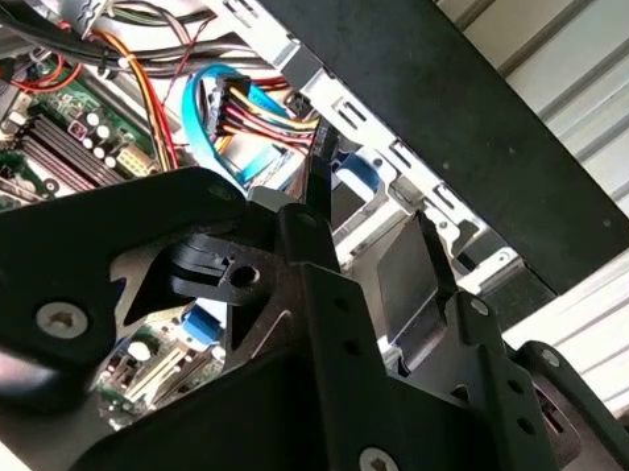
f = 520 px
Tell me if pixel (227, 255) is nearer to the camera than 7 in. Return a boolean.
True

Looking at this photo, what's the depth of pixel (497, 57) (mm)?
Approximately 322 mm

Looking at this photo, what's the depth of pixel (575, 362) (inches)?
Approximately 16.7 in

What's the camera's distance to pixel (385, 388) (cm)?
Approximately 7.6 cm

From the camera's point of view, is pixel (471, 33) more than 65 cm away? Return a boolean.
False

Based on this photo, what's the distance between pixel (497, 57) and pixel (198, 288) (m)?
Approximately 0.277 m

